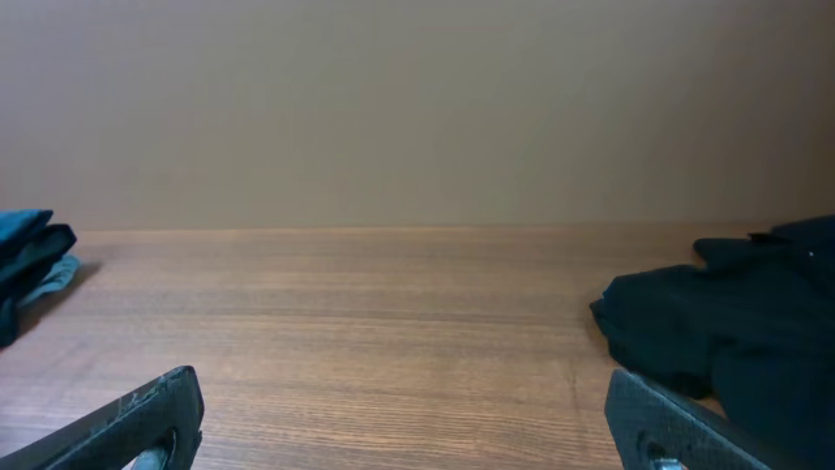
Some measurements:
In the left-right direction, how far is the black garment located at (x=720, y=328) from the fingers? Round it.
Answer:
For the black garment located at (x=720, y=328): 25 centimeters to the right.
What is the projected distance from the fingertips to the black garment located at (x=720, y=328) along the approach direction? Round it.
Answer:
That'd be 21 centimeters.
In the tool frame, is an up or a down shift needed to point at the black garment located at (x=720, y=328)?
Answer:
In the tool frame, the vertical direction toward the black garment located at (x=720, y=328) is down.
